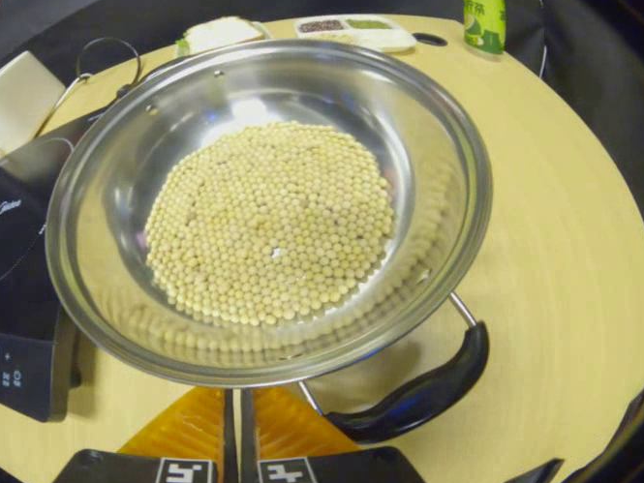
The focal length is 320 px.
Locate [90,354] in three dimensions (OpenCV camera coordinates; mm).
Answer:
(-175, 103, 181)

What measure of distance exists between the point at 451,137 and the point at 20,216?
1.172 ft

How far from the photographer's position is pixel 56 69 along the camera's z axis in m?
0.40

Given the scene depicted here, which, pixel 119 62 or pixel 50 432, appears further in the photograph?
pixel 119 62

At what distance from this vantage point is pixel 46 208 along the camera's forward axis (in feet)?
0.63

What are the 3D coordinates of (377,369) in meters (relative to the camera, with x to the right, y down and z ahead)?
(0.038, 0.086, 0.176)

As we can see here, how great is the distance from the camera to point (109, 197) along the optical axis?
18.6cm

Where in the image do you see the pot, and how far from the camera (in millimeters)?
[268, 207], 206 millimeters

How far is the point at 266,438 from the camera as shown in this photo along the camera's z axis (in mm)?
87

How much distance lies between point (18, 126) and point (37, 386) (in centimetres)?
48.3

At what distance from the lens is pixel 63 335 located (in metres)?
0.15

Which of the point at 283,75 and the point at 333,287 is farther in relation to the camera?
the point at 283,75

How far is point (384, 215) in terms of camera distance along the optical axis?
0.20 m

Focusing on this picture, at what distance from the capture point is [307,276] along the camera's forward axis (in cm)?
18.6

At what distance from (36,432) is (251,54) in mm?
419

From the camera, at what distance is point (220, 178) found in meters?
0.21

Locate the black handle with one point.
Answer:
(417, 392)

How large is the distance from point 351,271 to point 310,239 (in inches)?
1.34

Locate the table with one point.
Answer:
(559, 227)

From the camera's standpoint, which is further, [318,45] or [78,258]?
[318,45]
